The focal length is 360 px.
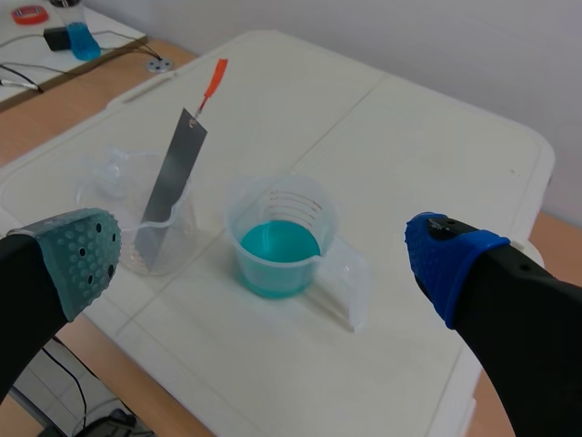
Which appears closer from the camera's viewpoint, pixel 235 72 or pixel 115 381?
pixel 115 381

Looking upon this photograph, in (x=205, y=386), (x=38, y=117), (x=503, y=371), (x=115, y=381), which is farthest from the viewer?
(x=38, y=117)

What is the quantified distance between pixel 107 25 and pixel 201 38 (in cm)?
34.7

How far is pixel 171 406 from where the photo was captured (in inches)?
18.52

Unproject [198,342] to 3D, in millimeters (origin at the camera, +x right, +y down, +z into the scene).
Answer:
(-85, 110, 309)

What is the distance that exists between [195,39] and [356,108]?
0.662 m

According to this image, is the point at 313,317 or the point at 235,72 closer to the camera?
the point at 313,317

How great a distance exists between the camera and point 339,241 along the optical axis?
28.3cm

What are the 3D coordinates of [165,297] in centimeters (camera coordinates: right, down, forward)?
(-12.2, 7.6, 33.2)

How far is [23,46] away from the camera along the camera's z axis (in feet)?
3.158

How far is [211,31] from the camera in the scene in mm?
914

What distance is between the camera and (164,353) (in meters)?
0.302

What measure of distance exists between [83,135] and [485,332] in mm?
506

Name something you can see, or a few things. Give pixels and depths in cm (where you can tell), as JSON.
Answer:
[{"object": "side bench", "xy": [55, 55], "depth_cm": 94.9}, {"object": "plate", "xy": [173, 196], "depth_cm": 30.8}, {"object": "blue beaker", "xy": [279, 240]}]

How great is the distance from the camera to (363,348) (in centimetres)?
31.4

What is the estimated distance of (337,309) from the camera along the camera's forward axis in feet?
1.094

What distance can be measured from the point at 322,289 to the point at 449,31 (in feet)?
1.711

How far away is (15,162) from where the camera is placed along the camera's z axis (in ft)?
1.371
